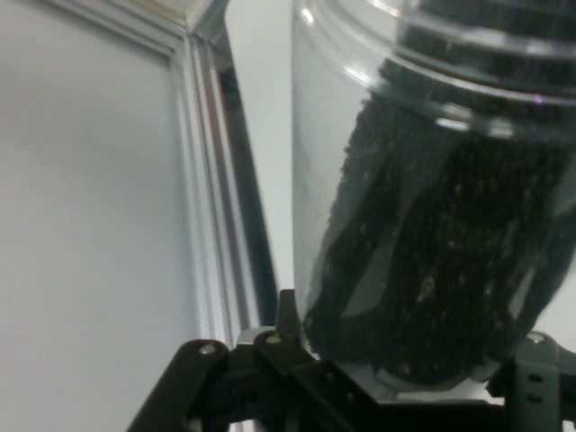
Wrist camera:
Between the point at column 19, row 411 and the point at column 92, row 290, the nearer to the camera turns out to be the point at column 19, row 411.
Comparing the point at column 39, row 45 with the point at column 173, row 116, the object at greater depth is the point at column 173, row 116.
Relative to the camera, the point at column 118, row 49 is deeper than the point at column 519, row 391 by 77 centimeters.
